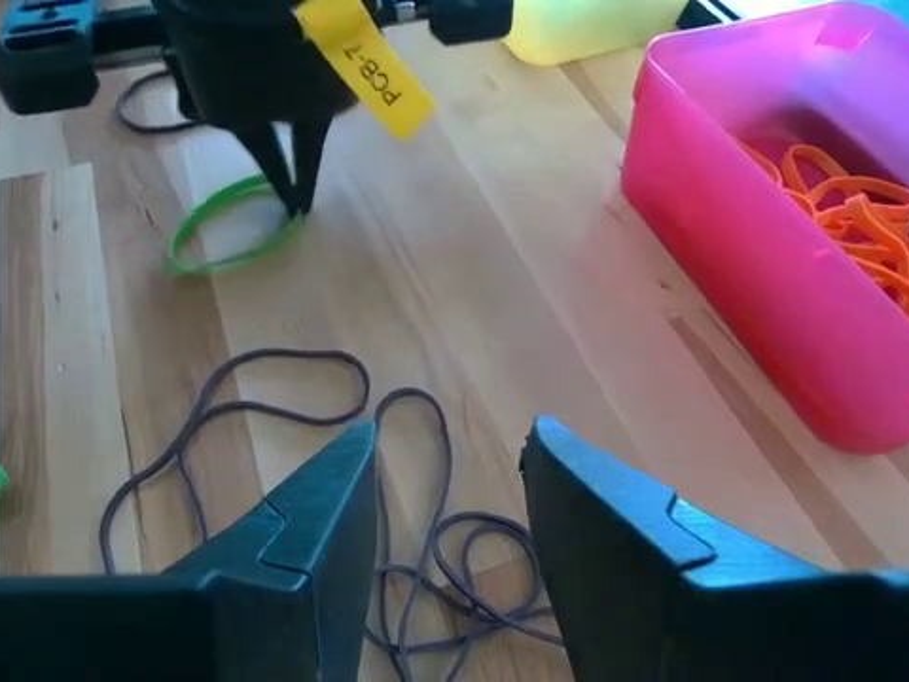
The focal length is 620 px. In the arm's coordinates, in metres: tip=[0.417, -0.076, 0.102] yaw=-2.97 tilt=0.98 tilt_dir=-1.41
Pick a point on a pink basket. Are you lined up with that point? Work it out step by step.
Pink basket: at (824, 76)
Spot straight below the gripper: (429, 595)
Gap right in the image: about 0.200 m
Gap up in the image: about 0.232 m
Image right, in the arm's axes = (cos(yaw), sin(yaw)) = (cos(-2.97), sin(-2.97)) = (-0.985, -0.171)
Image up, in the arm's axes = (-sin(yaw), cos(yaw)) = (0.171, -0.985)
Move = gap right * image right + gap up * image up = 0.200 * (-0.985, -0.171) + 0.232 * (0.171, -0.985) = (-0.157, -0.263) m
Target = tip + move = (0.417, -0.076) + (-0.157, -0.263) = (0.260, -0.339) m
Length of the move = sqrt((-0.157)^2 + (-0.263)^2) = 0.306 m
Lined up (within 0.02 m)? 0.306 >= 0.02, so no
